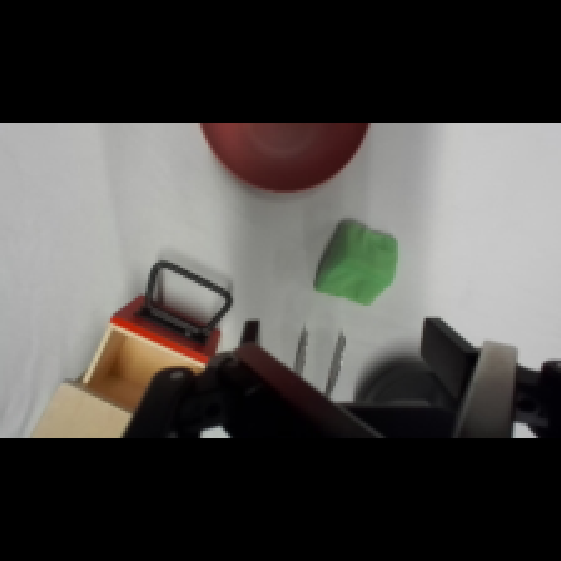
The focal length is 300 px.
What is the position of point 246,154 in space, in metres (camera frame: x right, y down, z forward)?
(-0.040, -0.149, 0.346)

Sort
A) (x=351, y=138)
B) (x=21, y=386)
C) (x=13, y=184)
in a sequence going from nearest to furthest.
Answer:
(x=351, y=138) → (x=13, y=184) → (x=21, y=386)

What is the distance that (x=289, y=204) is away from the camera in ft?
1.238

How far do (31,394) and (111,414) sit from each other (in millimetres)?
197

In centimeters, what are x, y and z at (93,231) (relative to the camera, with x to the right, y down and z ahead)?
(-23.2, -6.5, 37.4)

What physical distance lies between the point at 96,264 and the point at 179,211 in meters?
0.127

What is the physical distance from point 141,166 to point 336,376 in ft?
1.201

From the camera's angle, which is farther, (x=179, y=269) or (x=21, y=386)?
(x=21, y=386)

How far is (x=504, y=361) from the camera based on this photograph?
9.9 cm

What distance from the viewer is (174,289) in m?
0.397

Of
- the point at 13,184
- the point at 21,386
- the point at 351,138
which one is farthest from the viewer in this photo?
the point at 21,386

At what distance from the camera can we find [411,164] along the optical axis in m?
0.372

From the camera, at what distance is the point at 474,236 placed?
15.74 inches

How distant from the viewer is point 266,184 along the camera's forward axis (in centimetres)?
32.7

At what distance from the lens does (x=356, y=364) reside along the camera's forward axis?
44.1 cm

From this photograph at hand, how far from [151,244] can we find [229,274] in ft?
0.339

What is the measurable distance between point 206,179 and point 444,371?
0.329m

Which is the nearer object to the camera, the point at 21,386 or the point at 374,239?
the point at 374,239

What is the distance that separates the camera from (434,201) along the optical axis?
15.17 inches

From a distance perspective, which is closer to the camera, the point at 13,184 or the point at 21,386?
the point at 13,184

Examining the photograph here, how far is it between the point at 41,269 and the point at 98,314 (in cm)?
8.7

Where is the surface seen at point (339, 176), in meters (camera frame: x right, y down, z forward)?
(0.071, -0.133, 0.372)

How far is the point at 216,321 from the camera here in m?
0.368
